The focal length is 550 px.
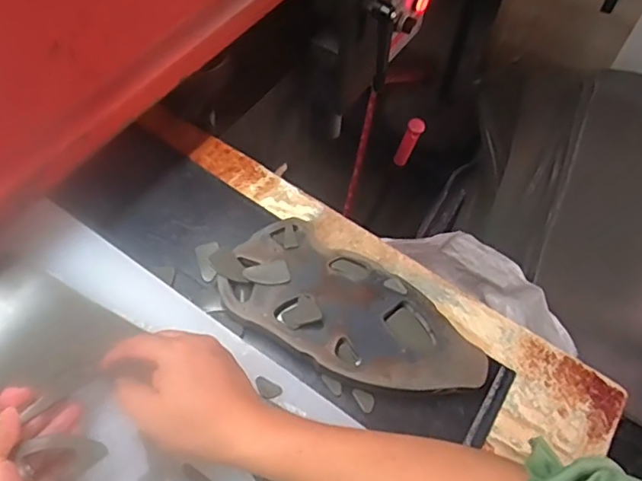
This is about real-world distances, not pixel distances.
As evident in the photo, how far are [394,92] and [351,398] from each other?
4.819 feet

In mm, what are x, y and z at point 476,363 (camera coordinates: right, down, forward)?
(135, 107, 480)

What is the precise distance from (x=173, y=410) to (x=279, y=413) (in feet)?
0.223

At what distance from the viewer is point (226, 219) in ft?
1.865

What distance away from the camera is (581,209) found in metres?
1.551

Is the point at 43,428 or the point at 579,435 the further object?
the point at 579,435

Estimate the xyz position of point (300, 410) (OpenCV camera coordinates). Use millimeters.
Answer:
(-16, 133, 431)

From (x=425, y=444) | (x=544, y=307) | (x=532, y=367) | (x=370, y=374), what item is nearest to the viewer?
(x=425, y=444)

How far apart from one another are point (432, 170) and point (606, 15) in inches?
36.26

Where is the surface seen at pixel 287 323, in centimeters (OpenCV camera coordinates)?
(-2.9, 7.3, 48.5)

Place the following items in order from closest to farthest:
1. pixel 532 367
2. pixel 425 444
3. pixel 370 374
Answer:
pixel 425 444, pixel 370 374, pixel 532 367

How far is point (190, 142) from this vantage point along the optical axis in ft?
2.041

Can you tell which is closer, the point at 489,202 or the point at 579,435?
the point at 579,435

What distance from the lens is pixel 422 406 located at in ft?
1.561

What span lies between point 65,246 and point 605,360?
1302 mm

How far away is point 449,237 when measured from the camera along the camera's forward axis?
39.91 inches

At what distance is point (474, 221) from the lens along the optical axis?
4.497 feet

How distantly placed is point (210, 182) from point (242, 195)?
0.130 ft

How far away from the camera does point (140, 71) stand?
530 millimetres

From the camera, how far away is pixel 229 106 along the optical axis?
0.721 meters

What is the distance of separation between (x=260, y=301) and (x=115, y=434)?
0.158 meters

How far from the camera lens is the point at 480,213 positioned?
1373 mm
